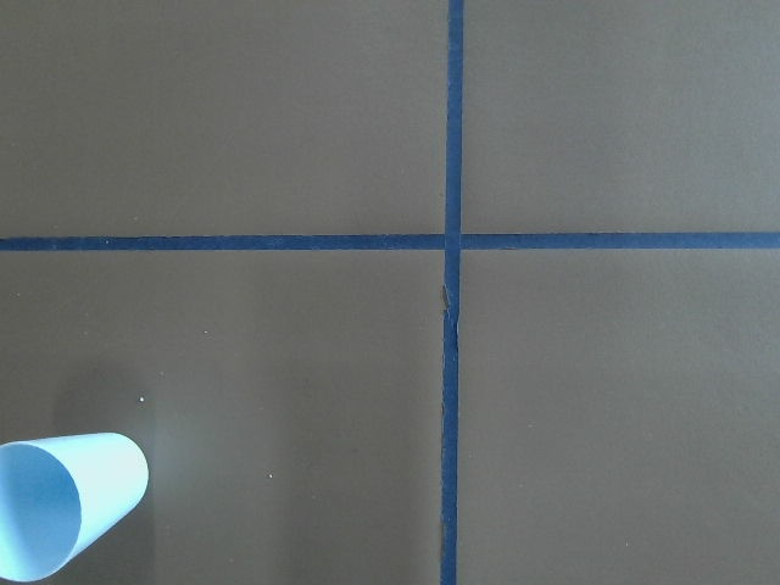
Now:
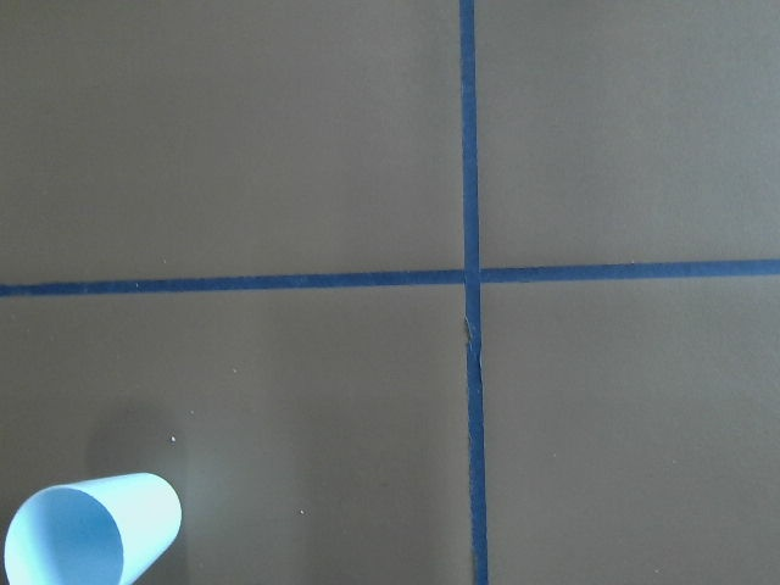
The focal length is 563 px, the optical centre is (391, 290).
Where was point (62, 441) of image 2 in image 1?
[29, 399]
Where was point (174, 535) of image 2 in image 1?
[140, 496]
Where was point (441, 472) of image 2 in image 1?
[414, 440]
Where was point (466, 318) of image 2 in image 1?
[444, 285]
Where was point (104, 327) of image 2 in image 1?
[73, 284]
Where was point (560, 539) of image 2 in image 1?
[531, 511]
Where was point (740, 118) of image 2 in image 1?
[736, 85]
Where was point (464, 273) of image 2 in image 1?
[445, 238]
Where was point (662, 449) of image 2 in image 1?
[639, 423]
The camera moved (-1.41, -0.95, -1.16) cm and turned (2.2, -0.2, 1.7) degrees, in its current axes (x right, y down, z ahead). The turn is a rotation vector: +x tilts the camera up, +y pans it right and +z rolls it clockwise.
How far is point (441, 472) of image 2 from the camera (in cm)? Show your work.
Same point in image 1: (414, 440)
Lens distortion: small
Corrected for the turn = (414, 440) rotated by (-2.2, 0.2, -1.7) degrees = (421, 463)
Shift in x = 421 - 441 = -20 px
Pixels from centre = 421 - 391 = 30 px
Depth = (focal length · move right - pixels from centre · move ahead) / shift = (563 · (-1.41) - 30 · (-1.16)) / (-20) = (-793.83 - (-34.8)) / (-20) = -759.03 / (-20) = 38.0 cm
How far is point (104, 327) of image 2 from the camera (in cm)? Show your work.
Same point in image 1: (73, 284)
Lens distortion: small
Corrected for the turn = (73, 284) rotated by (-2.2, 0.2, -1.7) degrees = (76, 315)
Shift in x = 76 - 104 = -28 px
Pixels from centre = 76 - 391 = -315 px
Depth = (focal length · move right - pixels from centre · move ahead) / shift = (563 · (-1.41) - (-315) · (-1.16)) / (-28) = (-793.83 - 365.4) / (-28) = -1159.23 / (-28) = 41.4 cm
